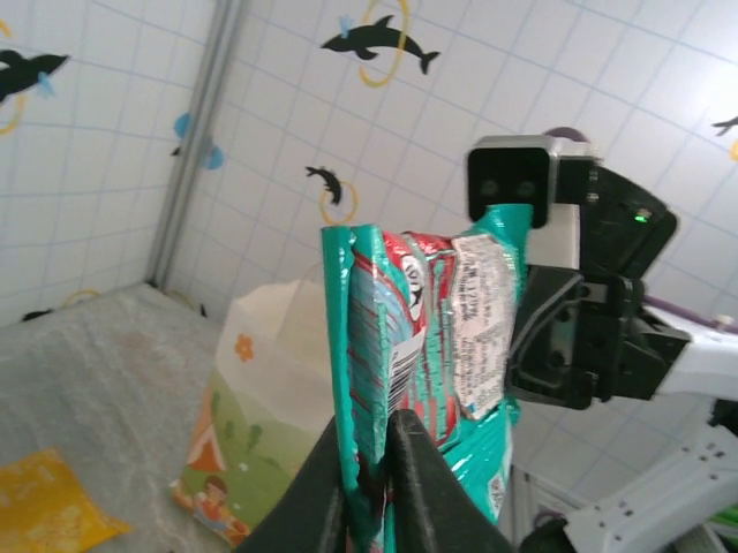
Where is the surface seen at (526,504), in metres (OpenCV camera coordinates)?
(0.263, 0.373, 0.742)

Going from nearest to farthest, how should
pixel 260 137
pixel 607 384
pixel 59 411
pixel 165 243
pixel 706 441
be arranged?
pixel 607 384 → pixel 706 441 → pixel 59 411 → pixel 260 137 → pixel 165 243

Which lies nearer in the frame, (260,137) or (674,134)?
(674,134)

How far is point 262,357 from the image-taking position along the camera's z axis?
0.377 m

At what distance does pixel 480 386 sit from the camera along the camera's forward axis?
0.132 meters

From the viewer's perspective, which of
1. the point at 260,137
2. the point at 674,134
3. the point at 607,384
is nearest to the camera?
the point at 607,384

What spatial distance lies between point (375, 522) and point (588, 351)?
0.187m

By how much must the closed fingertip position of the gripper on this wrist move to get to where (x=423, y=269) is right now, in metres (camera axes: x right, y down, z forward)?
(0.011, -0.035, 0.001)

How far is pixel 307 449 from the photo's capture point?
383 mm

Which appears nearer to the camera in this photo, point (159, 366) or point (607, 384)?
point (607, 384)

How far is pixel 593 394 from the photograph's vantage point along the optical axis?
221 millimetres

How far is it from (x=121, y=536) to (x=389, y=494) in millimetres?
496

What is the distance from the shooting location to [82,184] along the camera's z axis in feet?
2.152

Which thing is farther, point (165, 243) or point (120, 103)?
point (165, 243)

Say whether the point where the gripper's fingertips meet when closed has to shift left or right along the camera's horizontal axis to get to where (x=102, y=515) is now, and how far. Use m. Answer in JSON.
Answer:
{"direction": "left", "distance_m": 0.258}

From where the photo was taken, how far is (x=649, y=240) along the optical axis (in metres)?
0.287

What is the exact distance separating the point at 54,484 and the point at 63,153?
41.9 centimetres

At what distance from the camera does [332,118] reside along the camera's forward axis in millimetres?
759

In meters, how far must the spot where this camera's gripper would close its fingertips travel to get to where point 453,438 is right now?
0.033

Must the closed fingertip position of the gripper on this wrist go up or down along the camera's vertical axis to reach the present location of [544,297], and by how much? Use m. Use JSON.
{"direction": "up", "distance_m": 0.025}

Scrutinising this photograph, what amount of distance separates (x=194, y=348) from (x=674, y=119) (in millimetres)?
806

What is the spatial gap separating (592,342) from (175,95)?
75.0 cm

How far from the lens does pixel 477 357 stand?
0.422 feet

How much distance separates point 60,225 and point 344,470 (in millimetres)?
742

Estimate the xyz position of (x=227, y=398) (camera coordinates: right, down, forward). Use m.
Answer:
(-0.125, 0.106, 0.401)

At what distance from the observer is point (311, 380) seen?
1.189 ft

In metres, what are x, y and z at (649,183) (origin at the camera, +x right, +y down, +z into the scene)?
(0.415, -0.140, 0.659)
